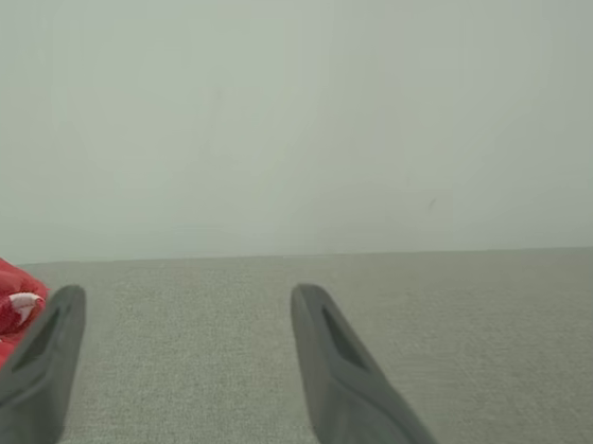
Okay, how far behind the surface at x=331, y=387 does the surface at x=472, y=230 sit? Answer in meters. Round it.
approx. 0.62 m
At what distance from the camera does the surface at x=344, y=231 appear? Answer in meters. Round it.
approx. 0.68 m
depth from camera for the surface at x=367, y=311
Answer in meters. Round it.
approx. 0.39 m
